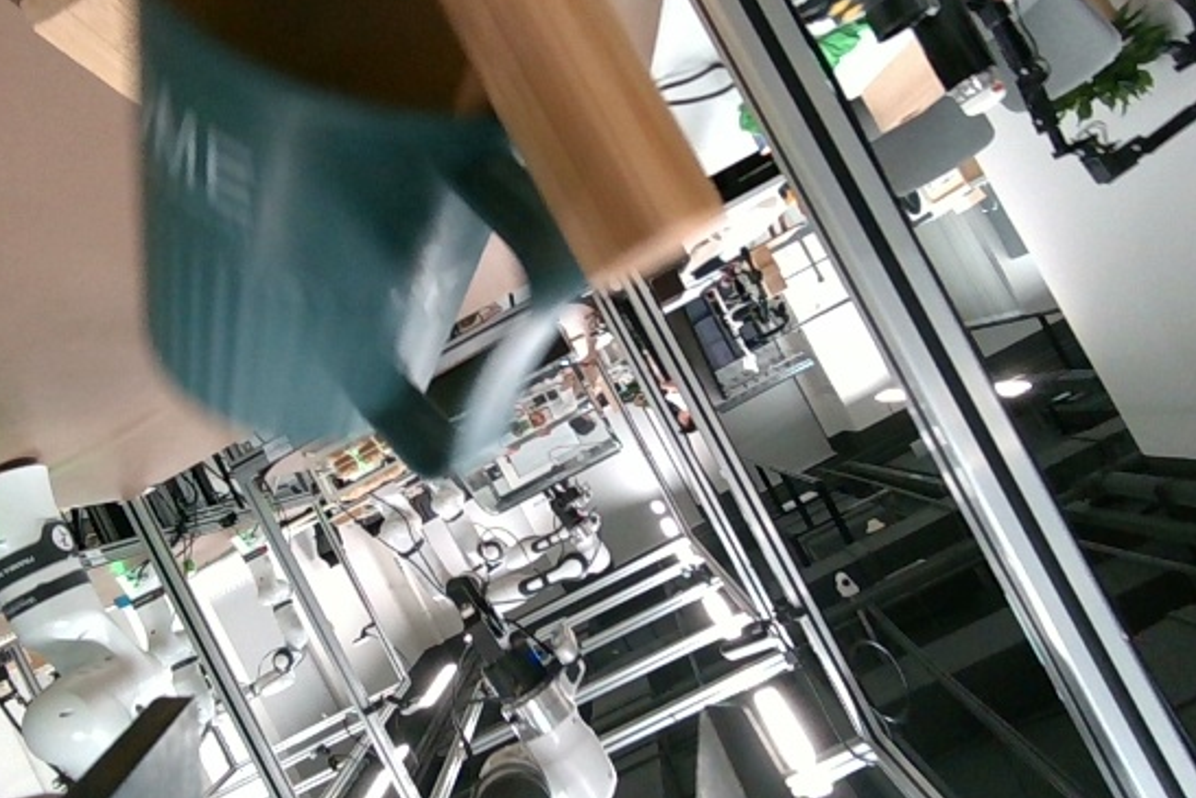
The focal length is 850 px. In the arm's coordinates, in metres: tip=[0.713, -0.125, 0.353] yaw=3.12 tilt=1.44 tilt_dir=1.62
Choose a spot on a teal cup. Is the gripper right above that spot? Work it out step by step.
Teal cup: at (326, 202)
Spot straight below the gripper: (189, 264)
Gap right in the picture ≈ 0.031 m
Gap up in the picture ≈ 0.015 m
Picture right, in the arm's axes = (cos(yaw), sin(yaw)) = (cos(3.12), sin(3.12)) = (-1.000, 0.022)
Picture up, in the arm's axes = (-sin(yaw), cos(yaw)) = (-0.022, -1.000)
Move = gap right × picture right + gap up × picture up = 0.031 × (-1.000, 0.022) + 0.015 × (-0.022, -1.000) = (-0.031, -0.014) m
Goal = tip + move = (0.713, -0.125) + (-0.031, -0.014) = (0.682, -0.139) m
Distance to move = √((-0.031)² + (-0.014)²) = 0.034 m
Lined up (within 0.02 m)? 0.034 ≥ 0.02, so no
